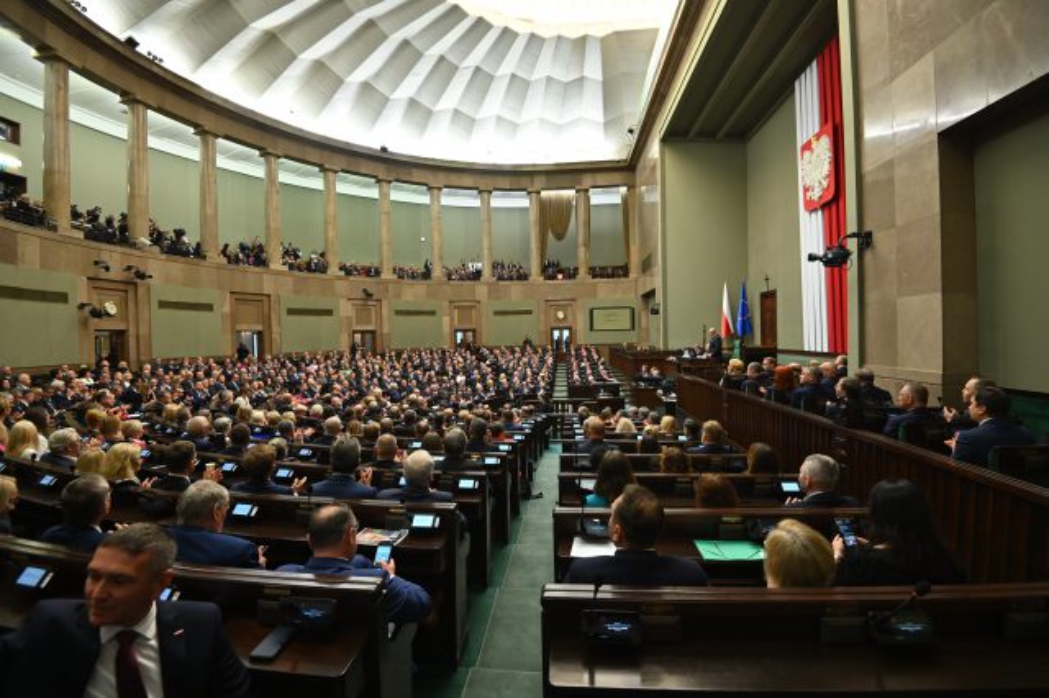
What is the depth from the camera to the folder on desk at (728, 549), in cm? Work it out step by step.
Edge pixels: (696, 550), (763, 550)
Real size across the line of sight ≈ 35.8 cm
Size in pixels = 763 − 696 = 67 px
Focal length ≈ 570 px
Distance from the camera = focal length × real size ÷ size in pixels = 570 × 35.8 ÷ 67 = 304.6 cm
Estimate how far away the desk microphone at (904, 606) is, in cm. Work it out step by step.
Edge pixels: (871, 625), (932, 584)
Real size across the line of sight ≈ 23.3 cm
Size in pixels = √((932 − 871)² + (625 − 584)²) = 73 px
Distance from the camera = focal length × real size ÷ size in pixels = 570 × 23.3 ÷ 73 = 181.9 cm
